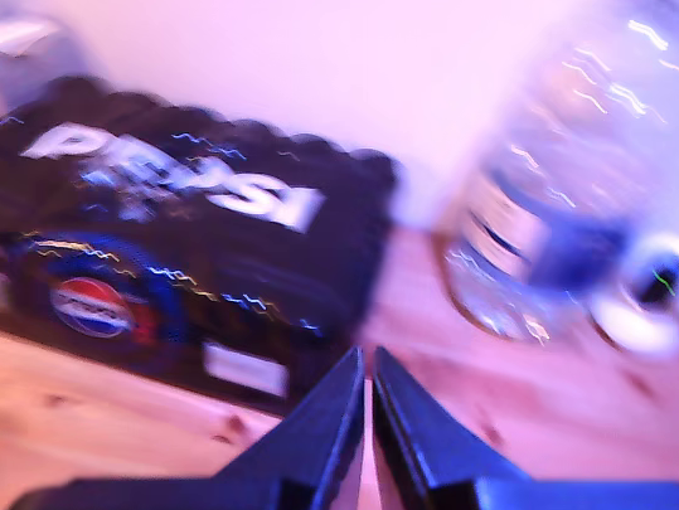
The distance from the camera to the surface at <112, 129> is 568mm.
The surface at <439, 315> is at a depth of 592mm.
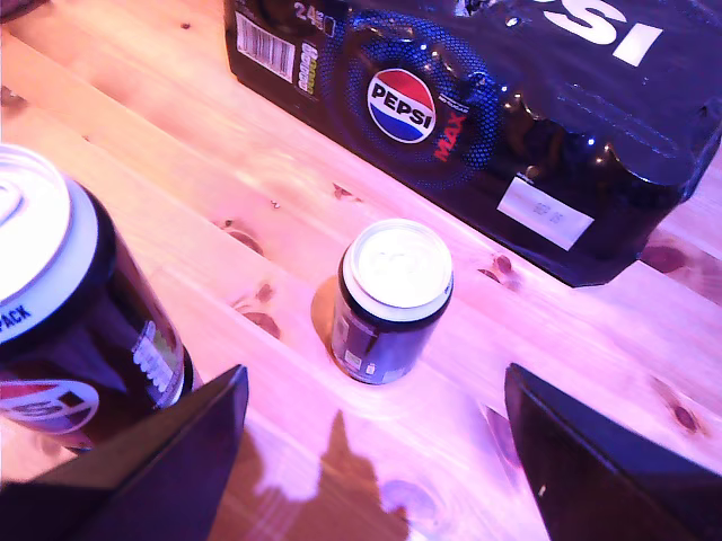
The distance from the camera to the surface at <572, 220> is 362mm.
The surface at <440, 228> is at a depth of 426mm.
